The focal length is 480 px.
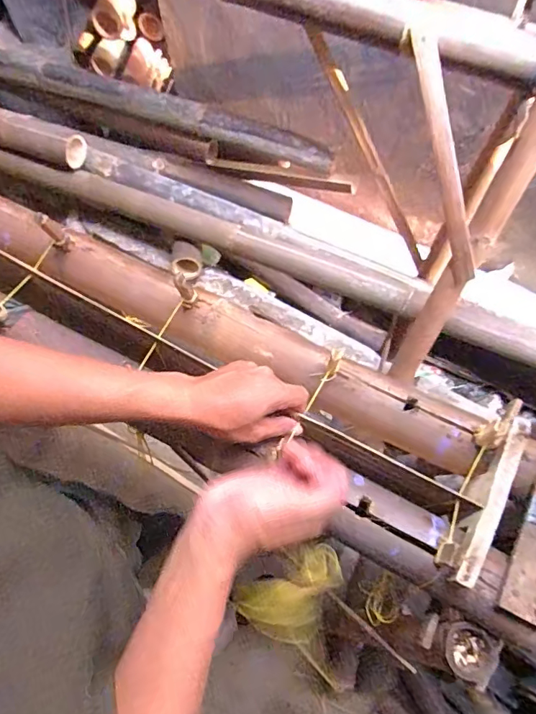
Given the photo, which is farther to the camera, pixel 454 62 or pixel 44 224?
pixel 454 62

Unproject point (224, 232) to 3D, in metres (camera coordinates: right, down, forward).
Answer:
(-0.115, -0.297, 1.217)

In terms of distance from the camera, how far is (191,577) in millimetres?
350

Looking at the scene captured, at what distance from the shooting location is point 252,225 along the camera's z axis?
4.010ft

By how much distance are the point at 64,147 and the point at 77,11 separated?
1.211 m

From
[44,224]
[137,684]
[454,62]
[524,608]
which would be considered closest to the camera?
[137,684]

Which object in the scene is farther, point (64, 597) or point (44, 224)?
point (44, 224)

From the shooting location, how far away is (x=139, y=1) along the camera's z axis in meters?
1.362

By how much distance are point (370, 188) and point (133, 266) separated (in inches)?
39.44

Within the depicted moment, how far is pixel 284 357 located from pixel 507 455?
26.0cm

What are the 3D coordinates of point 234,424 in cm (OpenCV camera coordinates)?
(-3.5, 6.9, 45.7)

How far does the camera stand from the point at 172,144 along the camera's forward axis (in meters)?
1.362

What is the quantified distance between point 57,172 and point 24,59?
35.2cm

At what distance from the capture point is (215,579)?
0.345 m

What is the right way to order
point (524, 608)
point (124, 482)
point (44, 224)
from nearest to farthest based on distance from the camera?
1. point (524, 608)
2. point (44, 224)
3. point (124, 482)

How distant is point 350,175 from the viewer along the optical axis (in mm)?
1310

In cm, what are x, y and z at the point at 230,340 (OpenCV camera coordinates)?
(-4.8, -1.5, 58.3)

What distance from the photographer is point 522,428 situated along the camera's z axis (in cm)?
51.6

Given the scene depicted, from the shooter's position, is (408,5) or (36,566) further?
(408,5)

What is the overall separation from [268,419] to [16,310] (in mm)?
355

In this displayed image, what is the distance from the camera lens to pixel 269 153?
4.200ft

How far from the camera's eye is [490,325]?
1.096m

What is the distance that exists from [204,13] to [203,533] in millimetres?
1391
